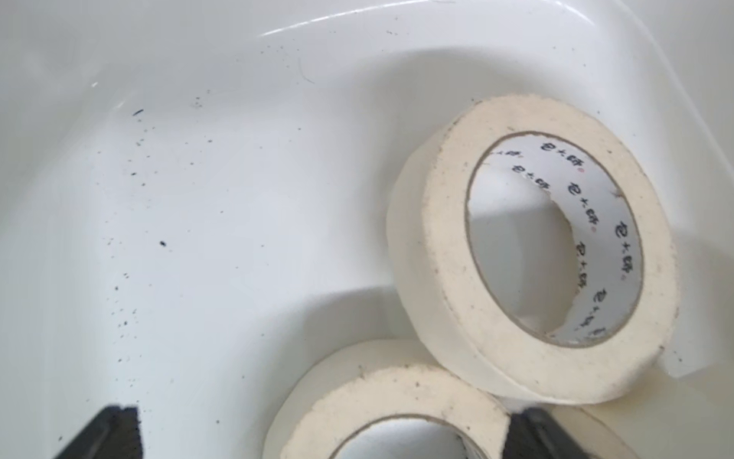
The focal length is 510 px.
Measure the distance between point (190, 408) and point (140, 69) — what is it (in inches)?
5.62

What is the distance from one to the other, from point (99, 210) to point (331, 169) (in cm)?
10.5

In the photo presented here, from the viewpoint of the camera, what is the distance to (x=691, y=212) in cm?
27.3

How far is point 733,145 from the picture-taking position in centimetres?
24.3

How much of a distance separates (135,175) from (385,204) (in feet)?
0.379

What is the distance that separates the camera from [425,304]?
7.72 inches

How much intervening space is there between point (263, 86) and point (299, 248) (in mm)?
73

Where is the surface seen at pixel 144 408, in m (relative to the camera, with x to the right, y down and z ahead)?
(-0.098, 0.071, 0.233)

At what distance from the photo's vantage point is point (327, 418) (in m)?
0.213

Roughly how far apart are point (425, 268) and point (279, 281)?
7.9cm

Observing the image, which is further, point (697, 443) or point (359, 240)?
point (359, 240)

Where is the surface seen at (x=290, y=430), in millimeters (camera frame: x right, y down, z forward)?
(-32, 72, 216)

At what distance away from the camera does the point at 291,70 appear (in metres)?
0.235

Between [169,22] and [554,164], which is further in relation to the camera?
[554,164]

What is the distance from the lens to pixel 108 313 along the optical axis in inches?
8.90

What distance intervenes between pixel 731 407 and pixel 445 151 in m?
0.131

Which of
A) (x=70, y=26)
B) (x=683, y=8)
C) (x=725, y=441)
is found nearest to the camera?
(x=70, y=26)

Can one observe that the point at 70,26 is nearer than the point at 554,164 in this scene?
Yes

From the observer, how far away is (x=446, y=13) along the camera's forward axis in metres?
0.246

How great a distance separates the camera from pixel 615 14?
0.825ft

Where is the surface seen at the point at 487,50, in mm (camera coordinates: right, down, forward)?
(59, -85, 251)

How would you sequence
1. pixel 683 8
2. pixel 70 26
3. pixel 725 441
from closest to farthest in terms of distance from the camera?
pixel 70 26, pixel 725 441, pixel 683 8

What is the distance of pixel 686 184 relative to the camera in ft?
0.887
